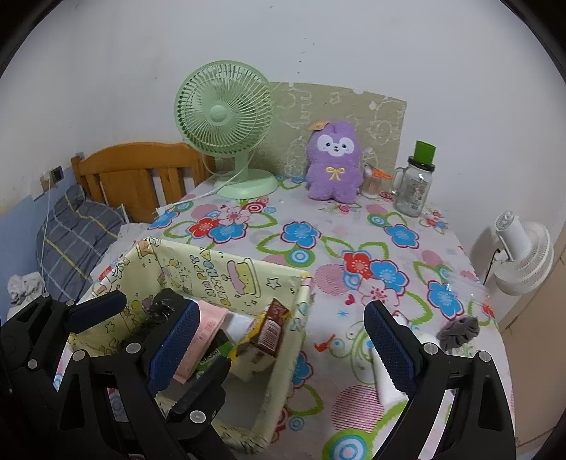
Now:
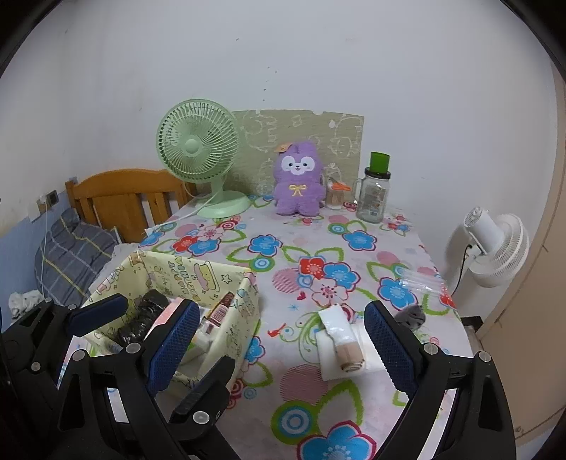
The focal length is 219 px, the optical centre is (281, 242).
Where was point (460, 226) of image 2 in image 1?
[489, 228]
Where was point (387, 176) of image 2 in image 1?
[431, 168]
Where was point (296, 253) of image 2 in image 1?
[338, 246]
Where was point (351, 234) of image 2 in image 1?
[392, 227]
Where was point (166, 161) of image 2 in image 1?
[185, 131]
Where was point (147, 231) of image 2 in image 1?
[158, 210]
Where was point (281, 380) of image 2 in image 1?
[332, 406]
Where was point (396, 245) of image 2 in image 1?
[437, 244]
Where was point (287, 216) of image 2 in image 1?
[321, 201]
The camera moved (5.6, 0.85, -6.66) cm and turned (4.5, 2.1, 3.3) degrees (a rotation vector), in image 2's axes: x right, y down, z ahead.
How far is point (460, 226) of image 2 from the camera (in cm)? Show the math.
Match in image 1: (489, 228)
Lens distortion: too large to triangulate
Depth ≈ 63.9 cm
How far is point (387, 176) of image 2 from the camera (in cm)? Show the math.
Match in image 1: (431, 168)
Lens distortion: too large to triangulate
Depth ≈ 48.7 cm
